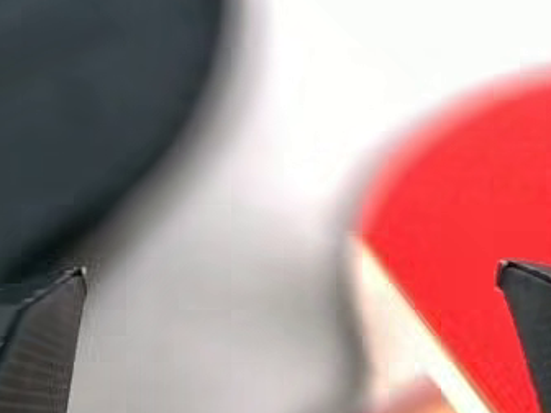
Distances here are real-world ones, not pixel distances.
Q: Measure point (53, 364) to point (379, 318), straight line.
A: 0.122 metres
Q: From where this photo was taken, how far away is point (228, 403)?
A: 0.187 metres
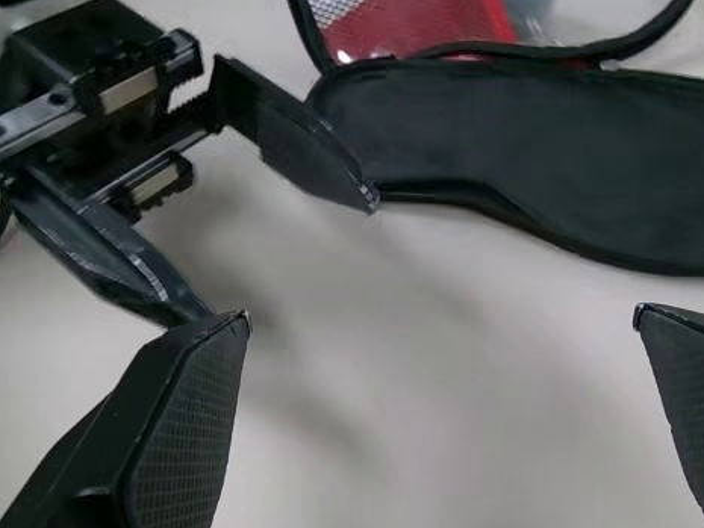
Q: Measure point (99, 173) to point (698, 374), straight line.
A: 0.184 metres
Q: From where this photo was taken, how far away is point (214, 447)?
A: 0.087 metres
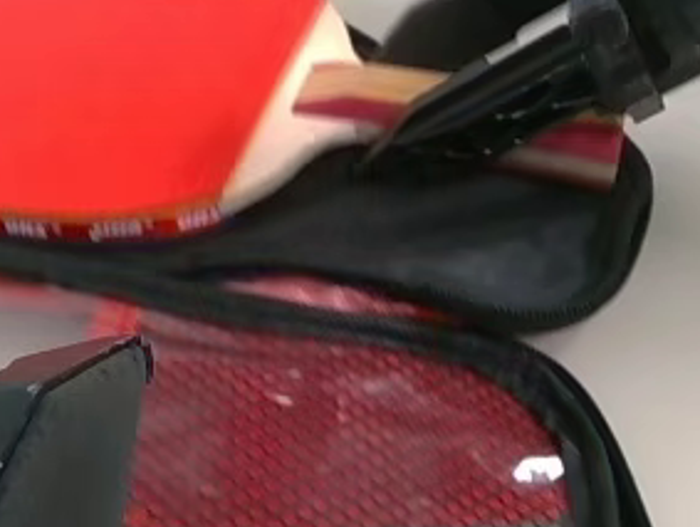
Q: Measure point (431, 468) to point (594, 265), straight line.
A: 0.083 metres
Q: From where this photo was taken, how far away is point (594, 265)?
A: 0.266 metres
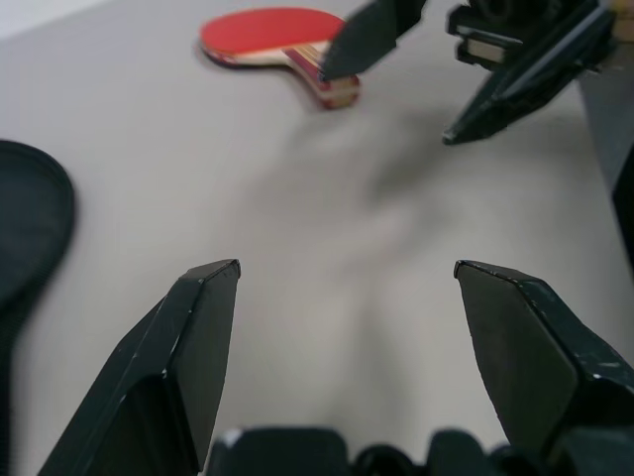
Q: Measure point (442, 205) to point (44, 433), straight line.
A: 0.217 metres
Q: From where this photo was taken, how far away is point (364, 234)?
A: 0.213 metres
